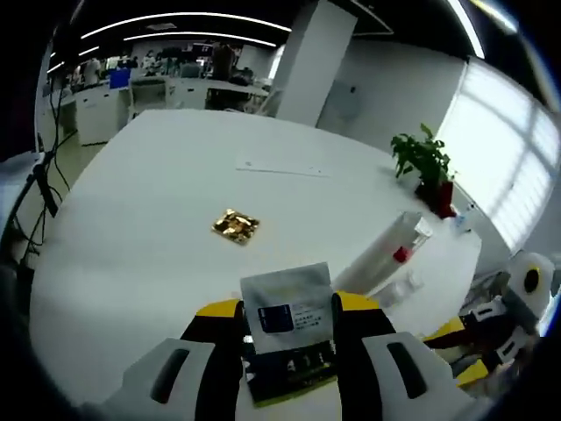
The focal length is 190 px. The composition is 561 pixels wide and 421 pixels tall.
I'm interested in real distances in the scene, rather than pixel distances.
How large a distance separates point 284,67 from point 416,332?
312.2cm

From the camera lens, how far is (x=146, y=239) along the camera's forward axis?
9.05 inches

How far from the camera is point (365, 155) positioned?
3.277 ft

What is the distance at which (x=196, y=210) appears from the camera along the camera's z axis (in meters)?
0.310

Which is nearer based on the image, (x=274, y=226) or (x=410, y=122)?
(x=274, y=226)

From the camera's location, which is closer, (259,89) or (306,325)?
(306,325)

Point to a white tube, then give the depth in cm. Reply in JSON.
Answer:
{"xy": [386, 250], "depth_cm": 15.4}

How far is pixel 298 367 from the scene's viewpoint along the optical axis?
0.163 metres

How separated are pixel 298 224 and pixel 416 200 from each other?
749mm

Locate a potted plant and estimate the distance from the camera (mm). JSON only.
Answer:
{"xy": [423, 158], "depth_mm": 677}

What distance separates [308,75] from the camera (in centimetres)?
219.1

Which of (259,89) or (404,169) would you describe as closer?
(404,169)

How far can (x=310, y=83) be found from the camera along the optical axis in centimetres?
229.5

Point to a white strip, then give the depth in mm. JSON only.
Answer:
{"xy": [280, 166], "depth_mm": 526}

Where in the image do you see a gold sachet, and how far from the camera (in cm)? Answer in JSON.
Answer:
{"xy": [233, 226], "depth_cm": 30.6}

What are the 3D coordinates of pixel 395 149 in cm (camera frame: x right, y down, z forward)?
(62.2, -33.9, 86.0)

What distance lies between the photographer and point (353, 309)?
0.256 ft

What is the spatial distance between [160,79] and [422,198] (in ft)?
7.208

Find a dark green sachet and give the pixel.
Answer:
[290,375]

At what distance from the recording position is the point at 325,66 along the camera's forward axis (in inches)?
83.32

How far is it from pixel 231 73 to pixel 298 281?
3.803m

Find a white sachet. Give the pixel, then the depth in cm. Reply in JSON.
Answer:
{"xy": [287, 303], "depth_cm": 9.5}

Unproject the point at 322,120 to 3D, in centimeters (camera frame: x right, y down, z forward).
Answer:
(76.2, -180.2, 337.1)
